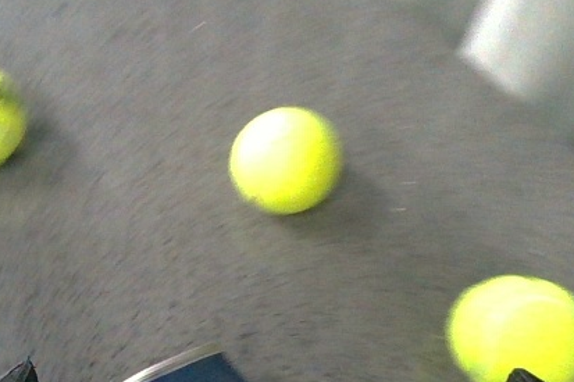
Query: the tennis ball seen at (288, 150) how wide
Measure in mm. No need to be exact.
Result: 70 mm.
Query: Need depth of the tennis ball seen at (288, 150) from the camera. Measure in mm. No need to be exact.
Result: 327 mm.
